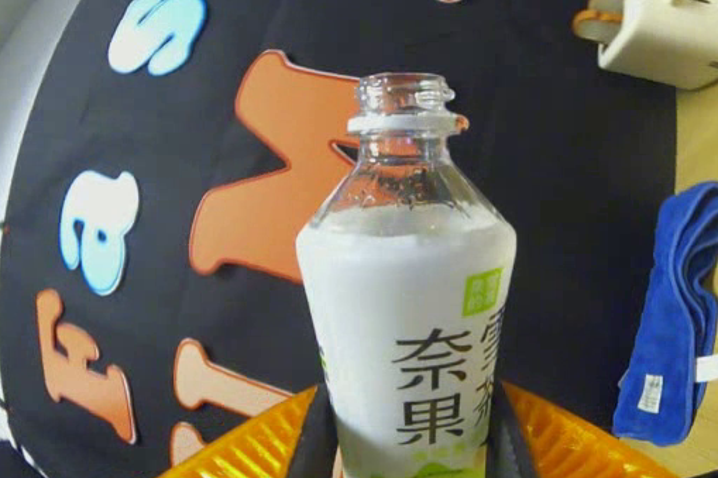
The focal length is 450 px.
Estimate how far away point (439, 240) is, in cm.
9.6
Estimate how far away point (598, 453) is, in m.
0.089
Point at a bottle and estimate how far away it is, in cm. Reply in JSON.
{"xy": [408, 243], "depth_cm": 9.5}
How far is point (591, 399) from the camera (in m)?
0.505
